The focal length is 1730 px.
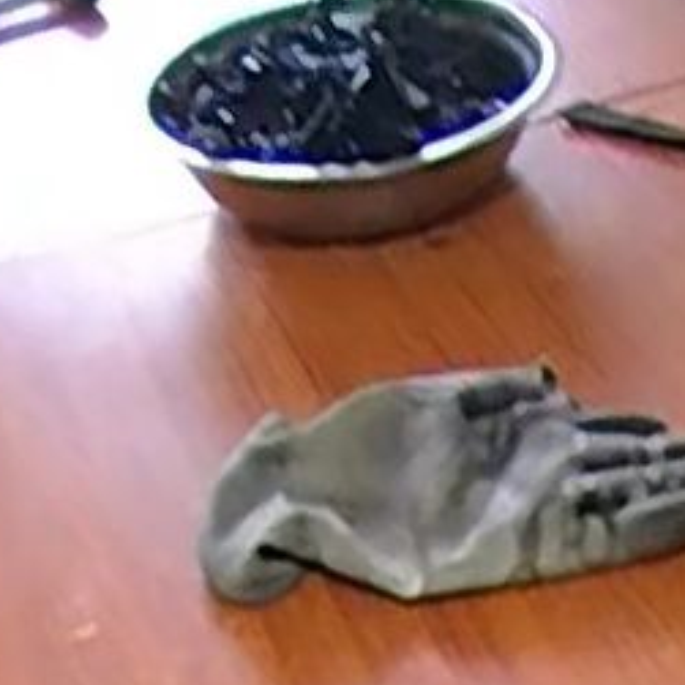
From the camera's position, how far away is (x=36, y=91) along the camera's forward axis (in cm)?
113.2

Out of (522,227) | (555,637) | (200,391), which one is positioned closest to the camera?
(555,637)

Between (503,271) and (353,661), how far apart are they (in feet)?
0.84

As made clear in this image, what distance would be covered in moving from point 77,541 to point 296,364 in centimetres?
13.0

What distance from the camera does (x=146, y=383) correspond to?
766 millimetres

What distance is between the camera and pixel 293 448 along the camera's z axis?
663mm

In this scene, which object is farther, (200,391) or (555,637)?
(200,391)

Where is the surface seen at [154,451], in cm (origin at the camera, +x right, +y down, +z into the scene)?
(-7.6, 4.4, 71.1)

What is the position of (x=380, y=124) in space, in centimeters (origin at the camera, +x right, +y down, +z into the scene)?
(1.8, -9.9, 79.6)

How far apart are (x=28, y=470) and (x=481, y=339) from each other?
19.6 cm

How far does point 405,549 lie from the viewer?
620 millimetres

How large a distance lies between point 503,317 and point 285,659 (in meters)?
0.22

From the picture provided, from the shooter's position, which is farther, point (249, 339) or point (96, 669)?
point (249, 339)

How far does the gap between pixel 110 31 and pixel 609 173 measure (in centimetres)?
45.2

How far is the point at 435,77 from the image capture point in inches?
33.90

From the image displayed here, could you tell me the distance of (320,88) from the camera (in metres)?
0.84

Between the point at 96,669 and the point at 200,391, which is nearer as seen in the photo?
the point at 96,669

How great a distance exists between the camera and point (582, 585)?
61.1cm

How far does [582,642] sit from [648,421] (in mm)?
102

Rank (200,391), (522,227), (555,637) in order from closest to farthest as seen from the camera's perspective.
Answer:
1. (555,637)
2. (200,391)
3. (522,227)

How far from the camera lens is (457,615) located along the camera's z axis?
0.61 metres

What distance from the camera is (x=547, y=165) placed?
2.845ft

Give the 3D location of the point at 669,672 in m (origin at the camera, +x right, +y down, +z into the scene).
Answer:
(0.109, 0.110, 0.569)
